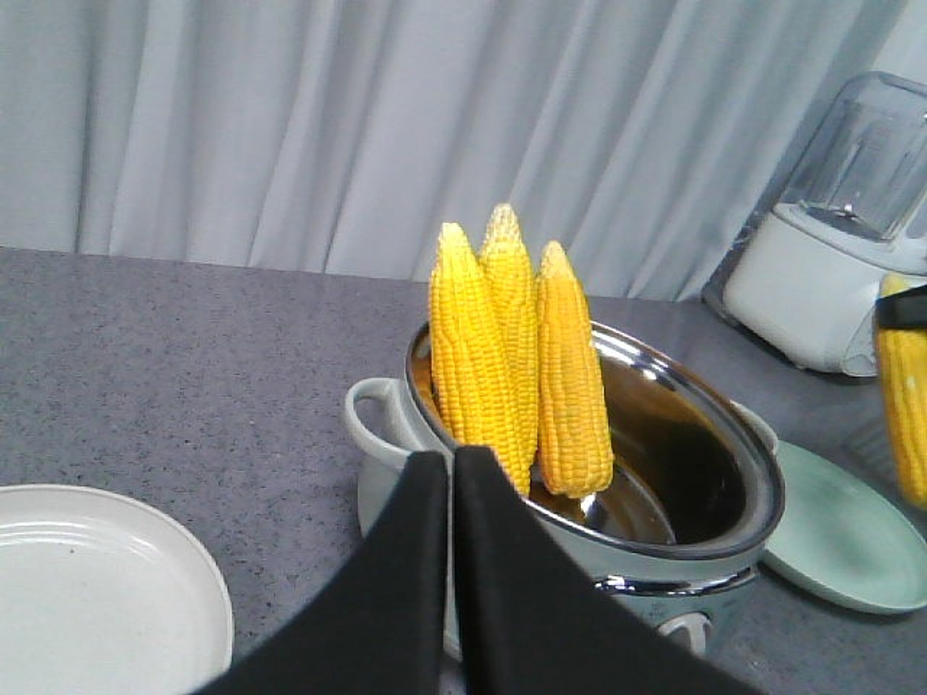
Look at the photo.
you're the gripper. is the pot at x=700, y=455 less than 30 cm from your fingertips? no
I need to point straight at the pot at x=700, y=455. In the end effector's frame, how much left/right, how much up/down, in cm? The in-plane displacement from the gripper axis to the pot at x=700, y=455 amounts to 17.6 cm to the right and 19.3 cm down.
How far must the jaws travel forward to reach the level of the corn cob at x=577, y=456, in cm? The corn cob at x=577, y=456 is 29.4 cm ahead.
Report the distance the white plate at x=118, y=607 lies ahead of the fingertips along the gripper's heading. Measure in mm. Approx. 196 mm.
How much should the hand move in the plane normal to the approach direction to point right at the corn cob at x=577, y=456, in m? To center the corn cob at x=577, y=456 on the tool axis, the gripper moves 0.088 m to the right and 0.181 m down.
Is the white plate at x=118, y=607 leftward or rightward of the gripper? It's left for the white plate at x=118, y=607.
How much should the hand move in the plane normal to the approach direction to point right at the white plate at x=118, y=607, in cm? Shift 16.9 cm to the left and 20.7 cm down.
